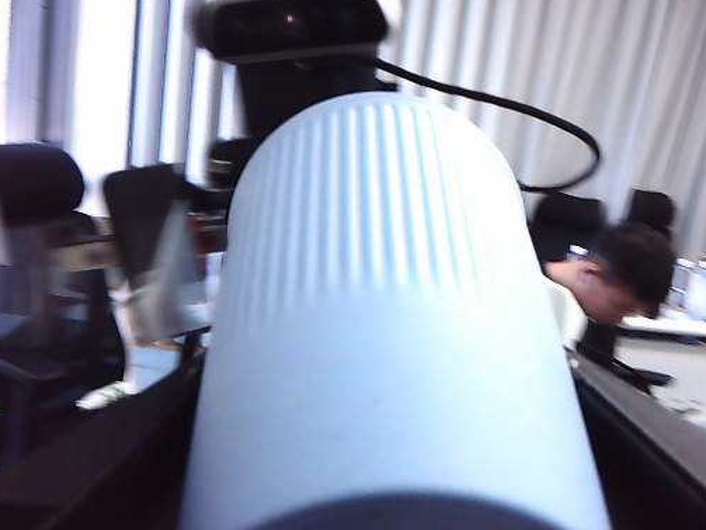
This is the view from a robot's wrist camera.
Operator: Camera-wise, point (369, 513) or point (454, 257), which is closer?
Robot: point (369, 513)
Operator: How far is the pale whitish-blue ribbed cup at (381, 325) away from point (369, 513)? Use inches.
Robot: 0.9 inches
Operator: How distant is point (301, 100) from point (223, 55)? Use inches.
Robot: 1.2 inches
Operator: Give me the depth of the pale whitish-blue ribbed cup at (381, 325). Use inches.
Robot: 3.4 inches
